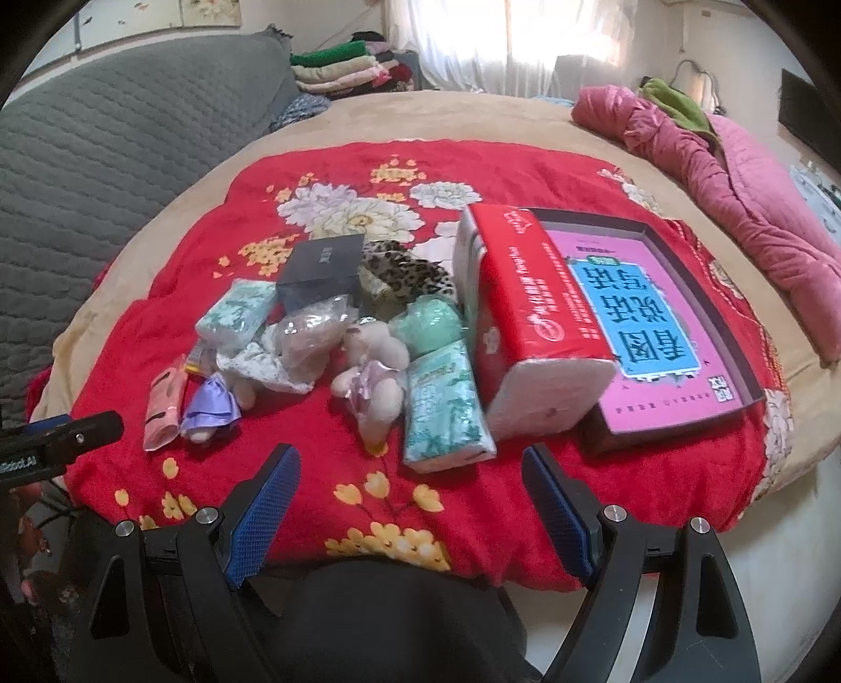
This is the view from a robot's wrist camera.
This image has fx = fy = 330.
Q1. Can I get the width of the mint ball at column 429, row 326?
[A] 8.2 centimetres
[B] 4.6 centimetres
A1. B

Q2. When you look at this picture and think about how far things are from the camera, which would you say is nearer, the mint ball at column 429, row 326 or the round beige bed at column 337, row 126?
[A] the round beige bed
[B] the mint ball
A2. B

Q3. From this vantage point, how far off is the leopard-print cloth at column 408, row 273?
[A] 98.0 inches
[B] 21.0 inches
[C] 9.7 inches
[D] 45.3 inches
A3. C

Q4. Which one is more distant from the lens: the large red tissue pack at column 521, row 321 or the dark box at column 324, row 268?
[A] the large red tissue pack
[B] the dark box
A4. B

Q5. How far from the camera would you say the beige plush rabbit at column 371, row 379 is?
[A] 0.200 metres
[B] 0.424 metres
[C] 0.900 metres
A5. A

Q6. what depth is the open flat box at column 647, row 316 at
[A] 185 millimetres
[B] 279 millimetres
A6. B

